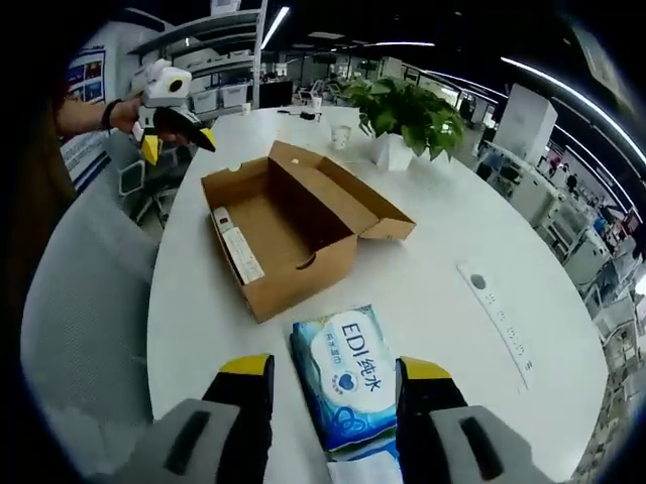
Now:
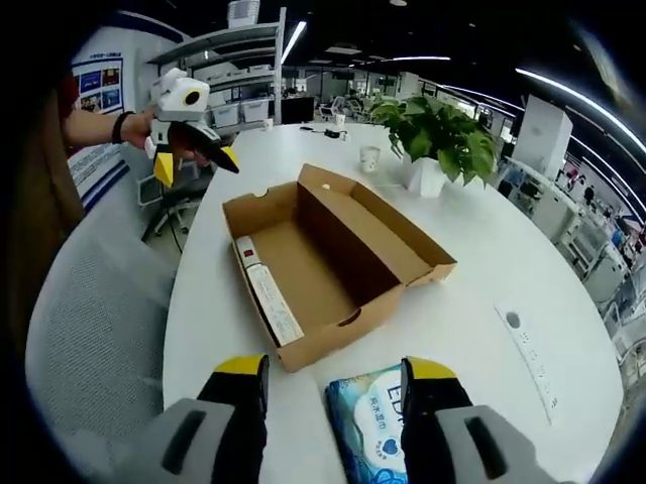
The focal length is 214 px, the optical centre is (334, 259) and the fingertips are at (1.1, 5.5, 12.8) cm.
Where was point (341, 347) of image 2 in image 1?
[306, 297]
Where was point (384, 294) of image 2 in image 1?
[337, 243]
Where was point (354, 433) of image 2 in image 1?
[313, 369]
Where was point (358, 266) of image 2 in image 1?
[319, 225]
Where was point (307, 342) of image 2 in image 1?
[268, 282]
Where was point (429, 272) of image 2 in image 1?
[378, 223]
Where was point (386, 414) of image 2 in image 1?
[341, 350]
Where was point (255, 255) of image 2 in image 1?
[230, 222]
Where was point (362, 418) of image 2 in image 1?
[319, 353]
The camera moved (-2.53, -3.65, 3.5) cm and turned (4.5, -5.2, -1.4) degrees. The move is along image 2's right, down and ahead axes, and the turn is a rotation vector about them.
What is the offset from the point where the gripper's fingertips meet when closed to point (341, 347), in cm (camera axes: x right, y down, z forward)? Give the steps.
In image 1: (306, 297)
Lens distortion: too large to triangulate
Depth ≈ 25.7 cm
Right of the camera ≈ 0.9 cm
Down from the camera ≈ 11.3 cm
From the fingertips = (right, down, depth) - fingertips = (0.9, 11.3, 25.7) - (1.1, 5.5, 12.8) = (-0.2, 5.8, 12.9) cm
Would closing now pinch that exact spot? no
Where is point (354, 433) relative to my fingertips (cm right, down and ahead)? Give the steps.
In image 1: (313, 369)
Lens distortion: too large to triangulate
Depth ≈ 14.5 cm
Right of the camera ≈ 1.8 cm
Down from the camera ≈ 15.8 cm
From the fingertips = (right, down, depth) - fingertips = (1.8, 15.8, 14.5) - (1.1, 5.5, 12.8) = (0.7, 10.3, 1.7) cm
Would closing now pinch that exact spot? no
